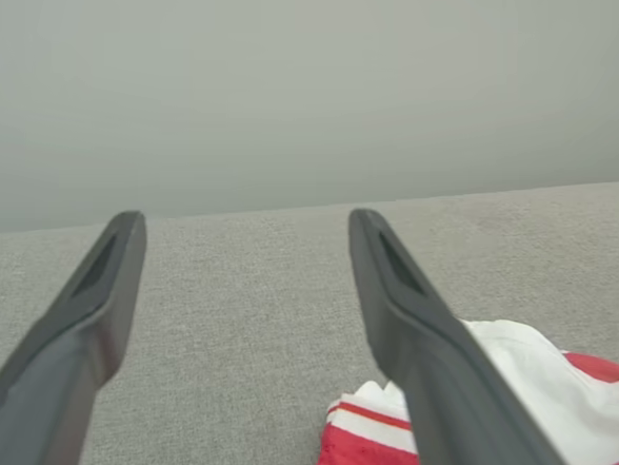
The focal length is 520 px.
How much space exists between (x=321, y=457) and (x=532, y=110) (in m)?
0.59

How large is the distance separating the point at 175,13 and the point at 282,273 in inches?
12.90

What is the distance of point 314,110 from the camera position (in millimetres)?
625

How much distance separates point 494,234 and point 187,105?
0.35 metres

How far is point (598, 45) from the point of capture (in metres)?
0.66

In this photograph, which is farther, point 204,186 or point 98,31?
point 204,186

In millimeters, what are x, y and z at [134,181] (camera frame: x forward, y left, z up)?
(630, 223, 65)

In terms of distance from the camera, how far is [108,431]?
0.828 ft

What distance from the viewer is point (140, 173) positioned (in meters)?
0.62

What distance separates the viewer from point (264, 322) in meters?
0.33

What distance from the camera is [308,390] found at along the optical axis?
289mm

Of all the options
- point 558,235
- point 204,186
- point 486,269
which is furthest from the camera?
point 204,186

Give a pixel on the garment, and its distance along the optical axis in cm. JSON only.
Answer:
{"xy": [618, 452], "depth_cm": 24.6}

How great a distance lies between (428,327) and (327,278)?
0.970 ft

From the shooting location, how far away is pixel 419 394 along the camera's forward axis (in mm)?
77

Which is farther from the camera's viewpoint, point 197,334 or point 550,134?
point 550,134

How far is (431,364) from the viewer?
2.97 inches

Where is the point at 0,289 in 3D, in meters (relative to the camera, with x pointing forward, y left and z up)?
(0.327, 0.211, -0.040)
